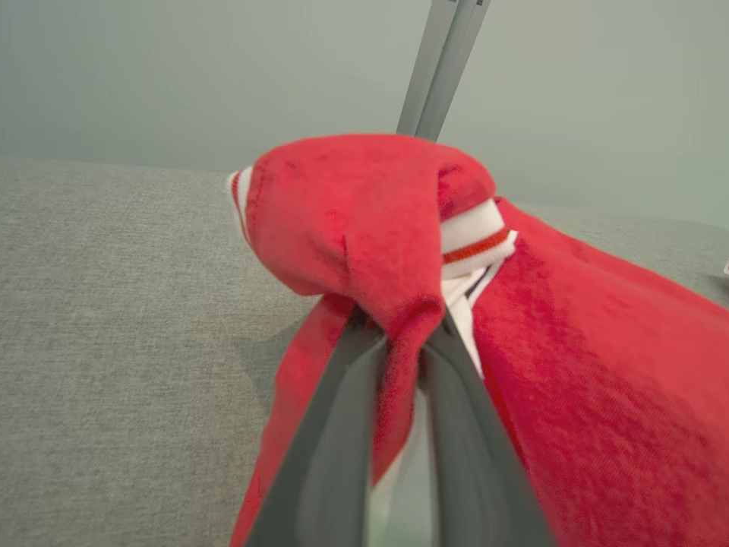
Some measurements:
Guess how far the surface at [61, 260] is from the lens. A rough figure will do. Spell it out. One hundred ninety-five millimetres
Guess how far the surface at [646, 147] is from the lens. A rough figure will do. Spell it out. Six hundred thirty-five millimetres
Guess how far the surface at [5, 380] is from the lens. A rough figure will do. Spell it out. One hundred fifty-one millimetres
Guess how far the surface at [89, 115] is from the lens. A rough figure will do. Spell it out. Four hundred eighty-seven millimetres
Guess how far the surface at [101, 339] is from the lens. A rough figure will do. Spell it out. One hundred seventy-one millimetres
